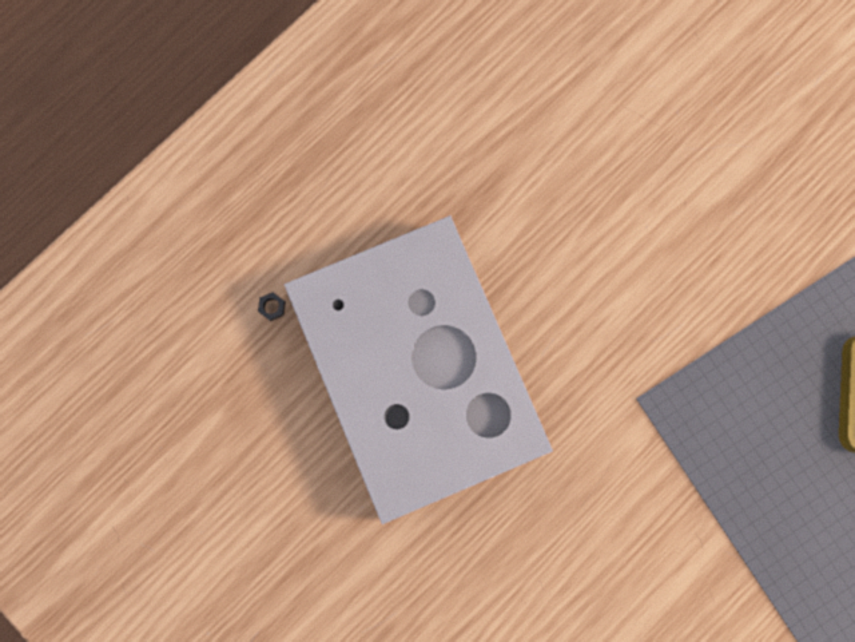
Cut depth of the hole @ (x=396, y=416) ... 2.8 centimetres
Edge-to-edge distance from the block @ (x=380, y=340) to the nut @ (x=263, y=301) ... 0.6 centimetres
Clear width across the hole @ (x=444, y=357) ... 3.9 centimetres
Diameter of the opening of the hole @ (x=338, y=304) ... 0.7 centimetres
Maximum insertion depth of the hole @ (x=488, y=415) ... 1.4 centimetres
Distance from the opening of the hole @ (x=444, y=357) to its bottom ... 0.9 centimetres
